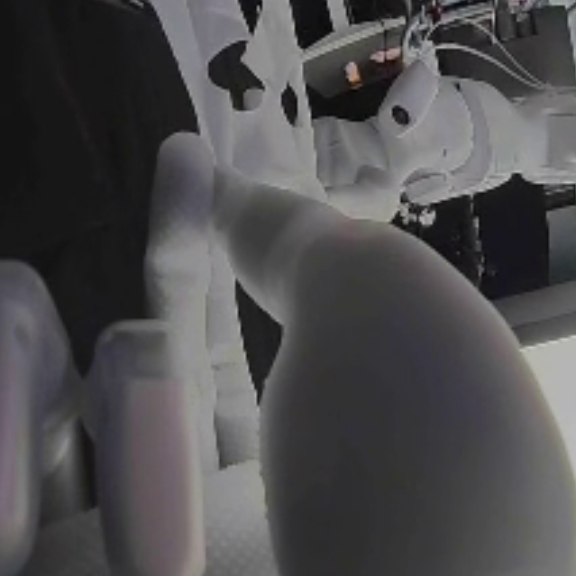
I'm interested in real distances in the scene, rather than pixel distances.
**Question:** Can you estimate how far the spot at pixel (x=309, y=1) is from the spot at pixel (x=68, y=269)?
**Answer:** 240.9 centimeters

**Question:** Need to know if the spot at pixel (x=90, y=239) is further from the camera than the spot at pixel (x=536, y=258). Return a boolean.
**Answer:** False

**Question:** Say whether the spot at pixel (x=309, y=1) is located less than 500 centimeters from the camera that shot this. Return a boolean.
**Answer:** True

**Question:** Identify whichever of the spot at pixel (x=133, y=236) and the spot at pixel (x=68, y=269) lies farther from the camera.
**Answer:** The more distant is the spot at pixel (x=133, y=236).

